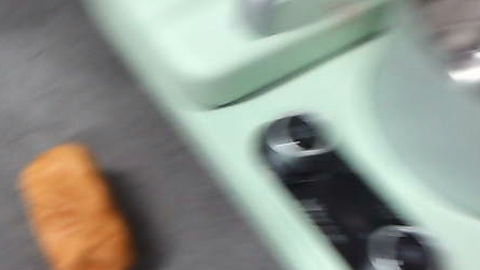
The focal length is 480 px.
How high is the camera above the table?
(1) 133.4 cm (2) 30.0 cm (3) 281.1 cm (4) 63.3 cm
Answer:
(2)
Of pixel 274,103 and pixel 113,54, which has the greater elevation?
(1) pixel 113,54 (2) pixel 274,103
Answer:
(2)
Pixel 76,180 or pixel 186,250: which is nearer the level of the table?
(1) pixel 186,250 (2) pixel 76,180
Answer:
(1)
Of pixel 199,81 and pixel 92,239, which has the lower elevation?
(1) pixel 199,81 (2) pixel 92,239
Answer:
(2)
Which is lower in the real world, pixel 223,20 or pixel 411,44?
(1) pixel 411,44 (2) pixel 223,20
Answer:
(2)
